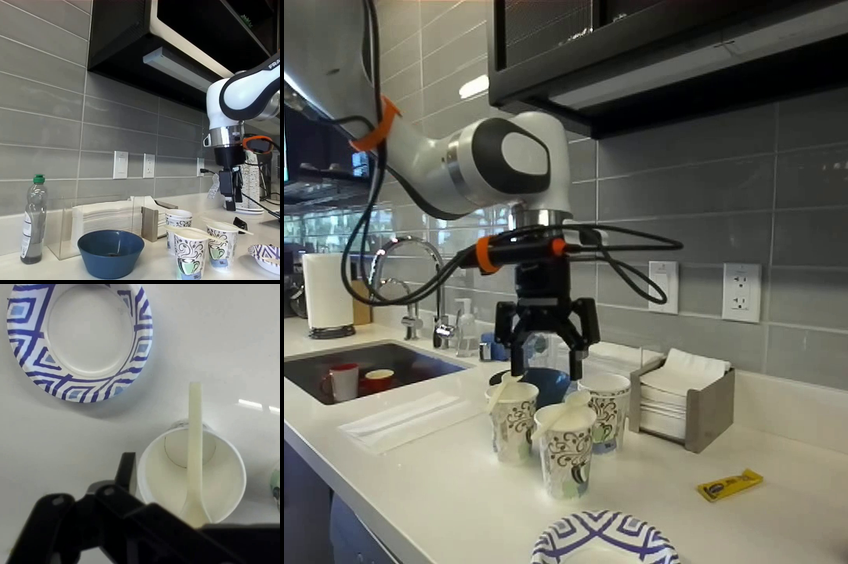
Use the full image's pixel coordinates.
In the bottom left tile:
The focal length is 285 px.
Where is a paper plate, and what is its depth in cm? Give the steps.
Position in the image: (139, 342)
Opposite edges: (9, 343), (151, 343)
Size in pixels = 151 - 9 = 142 px
Physical size ≈ 14.7 cm
Depth = focal length * physical size / size in pixels = 285 * 14.7 / 142 = 29.5 cm
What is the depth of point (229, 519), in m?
0.36
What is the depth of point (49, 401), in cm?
34.4
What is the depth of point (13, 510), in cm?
38.0
